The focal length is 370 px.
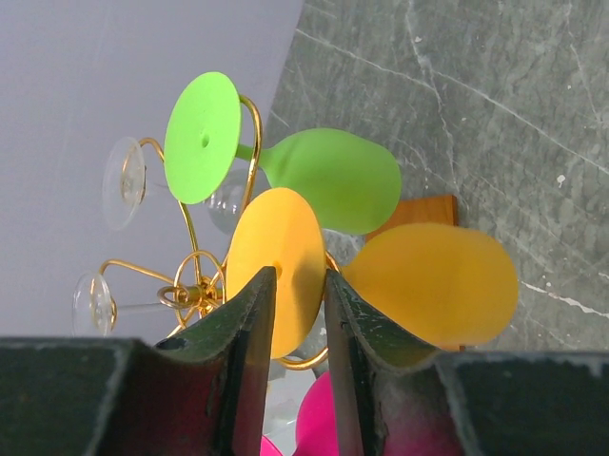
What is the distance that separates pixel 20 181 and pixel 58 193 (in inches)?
1.72

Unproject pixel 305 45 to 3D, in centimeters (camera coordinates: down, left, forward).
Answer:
(-32.3, -0.4, 64.5)

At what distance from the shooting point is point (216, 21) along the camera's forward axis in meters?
0.564

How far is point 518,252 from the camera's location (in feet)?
1.332

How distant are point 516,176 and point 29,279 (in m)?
0.634

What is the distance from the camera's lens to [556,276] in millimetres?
382

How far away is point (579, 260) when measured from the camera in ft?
1.215

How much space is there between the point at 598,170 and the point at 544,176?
0.149ft

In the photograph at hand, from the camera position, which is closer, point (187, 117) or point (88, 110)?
point (187, 117)

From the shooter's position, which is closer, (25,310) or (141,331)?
(25,310)

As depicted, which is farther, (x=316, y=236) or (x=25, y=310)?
(x=25, y=310)

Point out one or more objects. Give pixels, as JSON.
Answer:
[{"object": "orange wine glass", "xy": [433, 282]}]

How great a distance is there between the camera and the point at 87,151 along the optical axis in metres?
0.501

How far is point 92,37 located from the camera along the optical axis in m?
0.460

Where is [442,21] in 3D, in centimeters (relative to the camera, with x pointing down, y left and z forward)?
(-27.8, -18.5, 48.8)

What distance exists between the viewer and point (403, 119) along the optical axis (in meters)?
0.511

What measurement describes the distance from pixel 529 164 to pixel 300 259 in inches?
14.57

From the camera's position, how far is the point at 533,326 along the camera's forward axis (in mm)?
390
